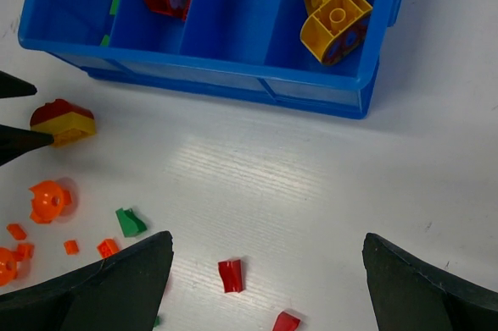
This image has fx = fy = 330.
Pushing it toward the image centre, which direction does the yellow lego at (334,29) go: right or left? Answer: left
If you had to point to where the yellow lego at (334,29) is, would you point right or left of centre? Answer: right
